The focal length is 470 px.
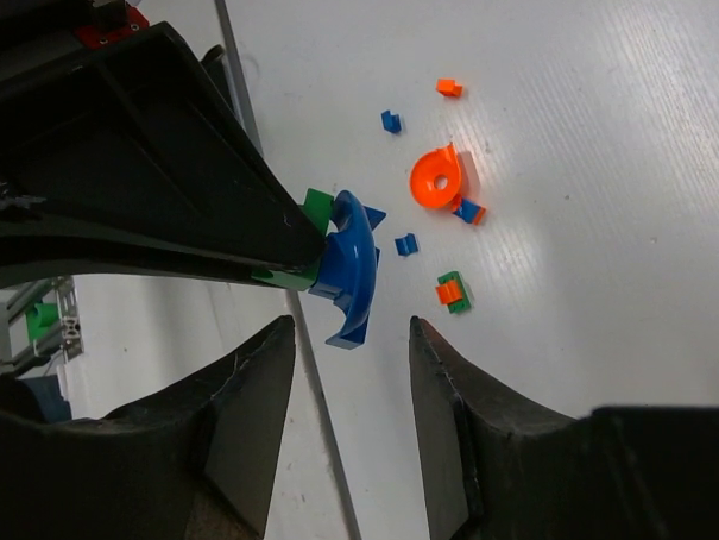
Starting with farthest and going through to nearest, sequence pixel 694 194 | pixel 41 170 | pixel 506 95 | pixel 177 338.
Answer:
pixel 177 338
pixel 506 95
pixel 694 194
pixel 41 170

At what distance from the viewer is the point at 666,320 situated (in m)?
0.30

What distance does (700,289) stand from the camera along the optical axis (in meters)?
0.29

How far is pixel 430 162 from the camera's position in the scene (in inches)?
15.18

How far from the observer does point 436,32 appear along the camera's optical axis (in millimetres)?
403

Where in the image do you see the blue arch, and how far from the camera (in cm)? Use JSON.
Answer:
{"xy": [353, 268], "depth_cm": 14.1}

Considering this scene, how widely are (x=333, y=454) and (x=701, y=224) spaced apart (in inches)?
14.45

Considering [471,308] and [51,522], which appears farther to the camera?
[471,308]

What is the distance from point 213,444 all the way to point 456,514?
3.9cm

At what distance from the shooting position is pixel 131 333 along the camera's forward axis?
0.72m

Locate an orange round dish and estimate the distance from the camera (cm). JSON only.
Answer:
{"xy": [435, 177], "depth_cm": 38.6}

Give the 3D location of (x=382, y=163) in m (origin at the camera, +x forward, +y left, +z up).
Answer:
(0.436, -0.021, 0.099)

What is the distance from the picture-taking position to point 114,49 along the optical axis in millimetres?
126

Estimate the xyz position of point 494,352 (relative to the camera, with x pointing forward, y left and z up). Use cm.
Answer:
(36.6, -10.7, -6.5)

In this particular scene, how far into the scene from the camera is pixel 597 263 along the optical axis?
12.70 inches

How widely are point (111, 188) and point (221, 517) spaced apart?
0.10 metres

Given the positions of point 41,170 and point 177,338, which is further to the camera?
point 177,338

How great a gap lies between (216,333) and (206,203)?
1.587 ft

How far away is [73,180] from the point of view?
0.426 feet
